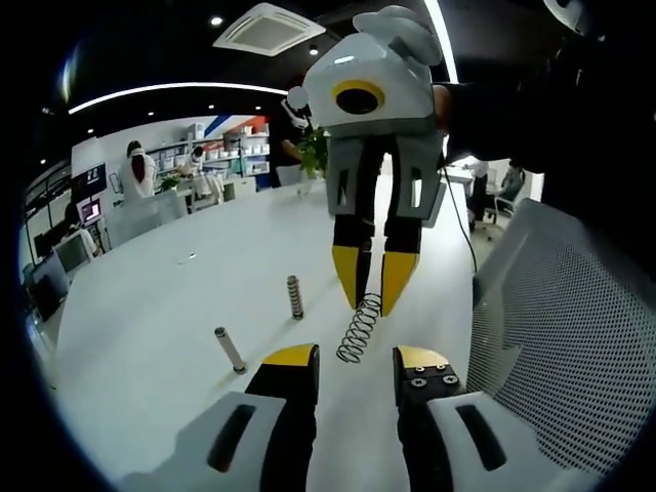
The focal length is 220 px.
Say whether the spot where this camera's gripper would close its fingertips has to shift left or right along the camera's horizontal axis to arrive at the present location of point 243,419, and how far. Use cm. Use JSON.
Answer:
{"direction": "left", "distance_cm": 3.7}

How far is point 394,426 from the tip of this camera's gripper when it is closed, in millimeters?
95

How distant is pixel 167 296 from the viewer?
0.936 feet

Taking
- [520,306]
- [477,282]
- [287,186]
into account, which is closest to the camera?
[520,306]

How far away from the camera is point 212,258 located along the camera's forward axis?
0.43m

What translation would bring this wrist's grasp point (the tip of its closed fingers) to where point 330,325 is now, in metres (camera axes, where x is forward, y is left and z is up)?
(0.138, 0.021, -0.031)

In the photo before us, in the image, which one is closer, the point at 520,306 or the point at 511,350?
the point at 511,350

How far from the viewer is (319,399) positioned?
16.0cm

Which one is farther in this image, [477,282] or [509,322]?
[477,282]

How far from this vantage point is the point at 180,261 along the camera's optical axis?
415mm

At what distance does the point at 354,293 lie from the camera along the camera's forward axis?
5.95 inches

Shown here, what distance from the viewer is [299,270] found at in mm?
384

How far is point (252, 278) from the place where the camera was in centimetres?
35.6

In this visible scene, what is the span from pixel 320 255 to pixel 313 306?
0.547 ft

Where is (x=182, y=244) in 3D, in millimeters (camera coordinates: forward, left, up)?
(518, 490, 23)

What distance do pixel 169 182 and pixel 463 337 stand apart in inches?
106.95

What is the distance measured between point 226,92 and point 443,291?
4998 millimetres

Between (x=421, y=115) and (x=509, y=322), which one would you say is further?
(x=509, y=322)

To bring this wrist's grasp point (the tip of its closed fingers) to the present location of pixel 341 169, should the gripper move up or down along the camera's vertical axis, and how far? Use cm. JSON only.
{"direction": "up", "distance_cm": 11.9}

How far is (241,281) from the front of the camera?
1.137 feet

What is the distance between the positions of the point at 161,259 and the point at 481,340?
0.70m

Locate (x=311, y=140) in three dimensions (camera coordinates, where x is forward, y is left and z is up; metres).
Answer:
(0.748, 0.131, 0.429)

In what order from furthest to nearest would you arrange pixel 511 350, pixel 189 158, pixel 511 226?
pixel 189 158 > pixel 511 226 > pixel 511 350

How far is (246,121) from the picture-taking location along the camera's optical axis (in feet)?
11.70

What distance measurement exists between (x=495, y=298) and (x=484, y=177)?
3.48 meters

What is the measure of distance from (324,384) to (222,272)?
1.017 feet

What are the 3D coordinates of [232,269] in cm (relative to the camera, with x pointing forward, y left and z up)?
(38.7, 22.4, -3.4)
